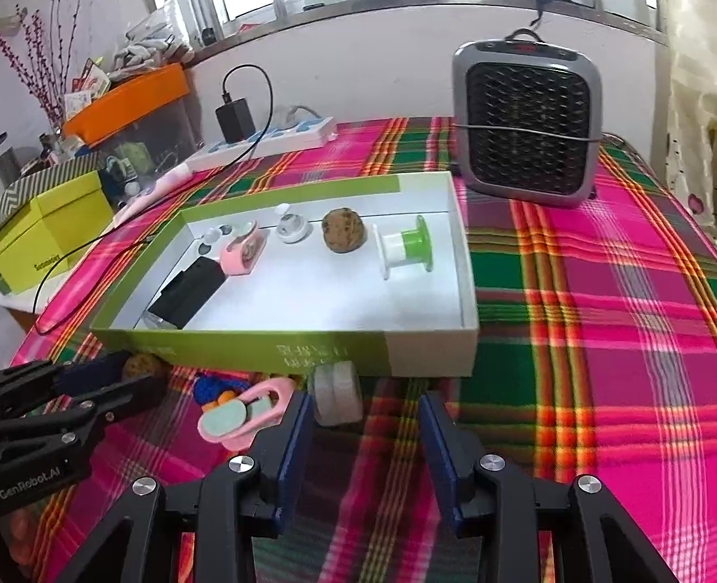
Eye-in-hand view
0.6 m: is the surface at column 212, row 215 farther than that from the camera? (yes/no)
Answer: No
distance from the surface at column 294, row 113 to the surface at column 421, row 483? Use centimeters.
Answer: Straight line: 50.9 cm.
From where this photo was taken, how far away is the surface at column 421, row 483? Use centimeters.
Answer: 11.6 cm from the camera.
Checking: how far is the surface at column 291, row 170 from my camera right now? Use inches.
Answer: Estimated at 14.9 in.
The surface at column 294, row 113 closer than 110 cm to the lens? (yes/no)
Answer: Yes
